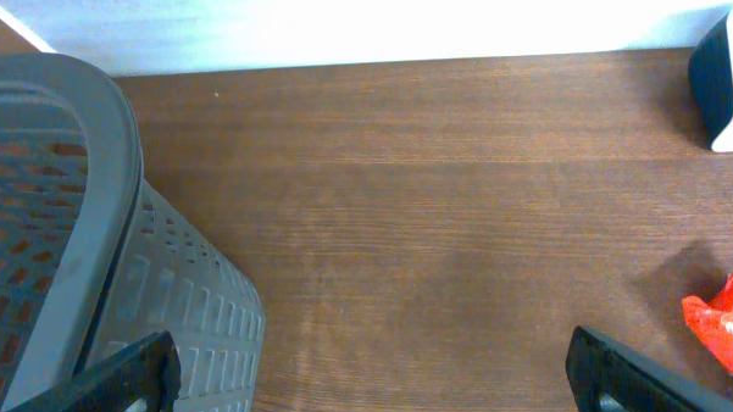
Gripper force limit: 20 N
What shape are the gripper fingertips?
Tapered, with blunt ends
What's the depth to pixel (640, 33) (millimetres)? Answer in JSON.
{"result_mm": 445}
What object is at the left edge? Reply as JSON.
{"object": "grey perforated basket"}
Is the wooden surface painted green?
No, it's brown.
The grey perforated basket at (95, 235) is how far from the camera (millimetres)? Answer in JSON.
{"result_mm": 144}
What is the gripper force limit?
20 N
